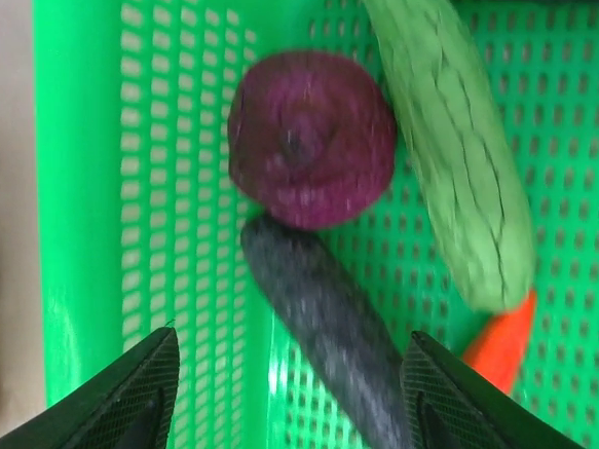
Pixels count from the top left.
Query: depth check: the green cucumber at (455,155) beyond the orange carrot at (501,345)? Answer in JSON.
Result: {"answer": false}
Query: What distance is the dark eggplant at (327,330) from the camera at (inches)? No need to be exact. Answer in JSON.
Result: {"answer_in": 6}
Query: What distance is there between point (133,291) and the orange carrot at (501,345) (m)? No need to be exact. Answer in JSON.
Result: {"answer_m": 0.14}
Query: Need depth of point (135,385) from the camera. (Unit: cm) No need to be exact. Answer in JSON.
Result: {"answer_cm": 7}
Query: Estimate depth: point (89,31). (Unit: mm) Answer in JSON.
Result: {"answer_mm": 105}
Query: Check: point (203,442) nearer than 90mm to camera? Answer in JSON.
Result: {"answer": false}
